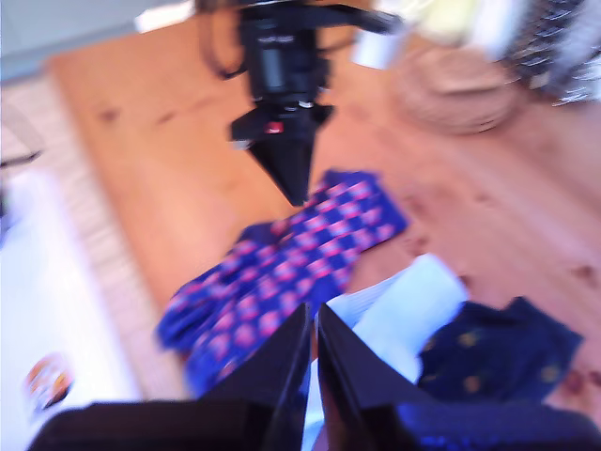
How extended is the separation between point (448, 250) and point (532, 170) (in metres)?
0.198

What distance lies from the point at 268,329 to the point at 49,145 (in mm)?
417

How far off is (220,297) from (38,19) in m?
2.054

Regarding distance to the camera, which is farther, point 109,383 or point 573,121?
point 573,121

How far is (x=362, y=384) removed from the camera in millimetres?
84

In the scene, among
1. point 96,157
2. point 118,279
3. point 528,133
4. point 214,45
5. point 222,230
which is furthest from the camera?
point 214,45

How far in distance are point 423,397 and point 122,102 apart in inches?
26.53

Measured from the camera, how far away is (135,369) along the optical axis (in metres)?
0.401

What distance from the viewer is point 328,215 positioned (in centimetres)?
49.3

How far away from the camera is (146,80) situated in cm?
68.0

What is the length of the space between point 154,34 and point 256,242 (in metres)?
0.525

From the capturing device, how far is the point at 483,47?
2.381 feet

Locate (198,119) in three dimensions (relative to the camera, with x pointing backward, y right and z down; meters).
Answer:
(-0.626, -0.159, -0.159)

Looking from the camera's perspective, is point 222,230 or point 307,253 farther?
point 222,230

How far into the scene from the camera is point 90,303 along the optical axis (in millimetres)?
427

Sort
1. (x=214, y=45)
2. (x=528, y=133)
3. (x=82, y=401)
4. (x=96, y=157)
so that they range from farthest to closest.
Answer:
(x=214, y=45), (x=528, y=133), (x=96, y=157), (x=82, y=401)

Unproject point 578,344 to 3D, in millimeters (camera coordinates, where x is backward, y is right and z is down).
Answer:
(-411, 262, 112)

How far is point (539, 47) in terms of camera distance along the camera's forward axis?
66.6 cm

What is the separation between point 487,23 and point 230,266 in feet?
1.936

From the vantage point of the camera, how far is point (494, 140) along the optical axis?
2.035 feet

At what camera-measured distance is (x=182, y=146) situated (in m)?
0.591

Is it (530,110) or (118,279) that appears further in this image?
(530,110)

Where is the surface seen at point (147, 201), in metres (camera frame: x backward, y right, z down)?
(-0.527, -0.197, -0.032)
